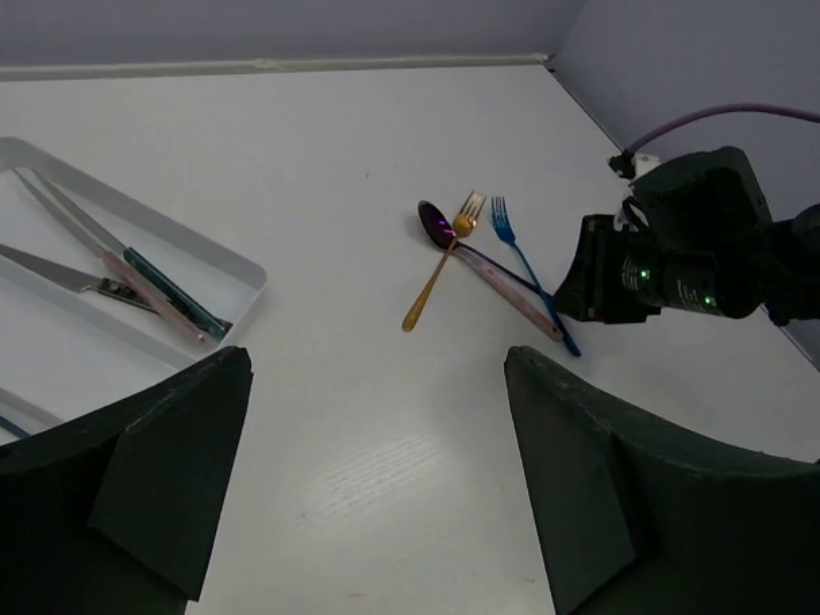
**Question:** Looking at this frame, how far are the fingertips from the pink-handled knife near (508, 285)?
**Answer:** 44.7 centimetres

**Question:** Side offset from my fingertips to the purple spoon near (435, 223)?
**Answer:** right 4.9 centimetres

**Question:** How much left-right adjustment before the fingers are lined up with the gold fork near (419, 306)?
**Answer:** right 2.9 centimetres

